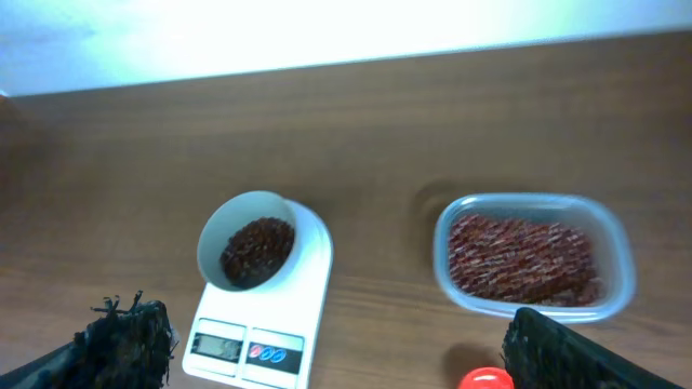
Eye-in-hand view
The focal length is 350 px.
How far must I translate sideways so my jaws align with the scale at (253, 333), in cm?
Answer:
10.4cm left
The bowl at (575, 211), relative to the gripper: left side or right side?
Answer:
Right
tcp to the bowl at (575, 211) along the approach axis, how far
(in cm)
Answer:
23.0cm
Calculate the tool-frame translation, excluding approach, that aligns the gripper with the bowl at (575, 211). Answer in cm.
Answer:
22.4cm right / 8.4cm down
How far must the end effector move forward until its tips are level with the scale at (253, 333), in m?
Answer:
0.226m
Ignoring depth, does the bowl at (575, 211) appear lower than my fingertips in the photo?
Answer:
No
